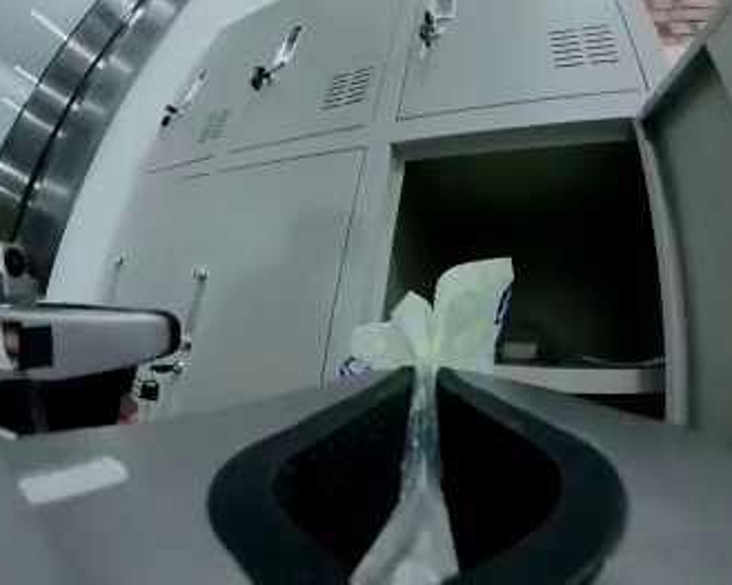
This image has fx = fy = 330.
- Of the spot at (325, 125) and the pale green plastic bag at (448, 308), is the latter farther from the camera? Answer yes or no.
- No.
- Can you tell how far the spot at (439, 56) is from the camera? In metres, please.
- It's 0.320 metres away.
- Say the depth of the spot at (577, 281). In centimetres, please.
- Estimated at 45.9 centimetres.
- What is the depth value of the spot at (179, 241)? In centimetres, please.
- Estimated at 48.9 centimetres.
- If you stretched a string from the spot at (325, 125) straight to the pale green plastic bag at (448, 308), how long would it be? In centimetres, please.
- They're about 34.8 centimetres apart.
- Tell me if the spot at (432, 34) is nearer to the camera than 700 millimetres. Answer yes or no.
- Yes.
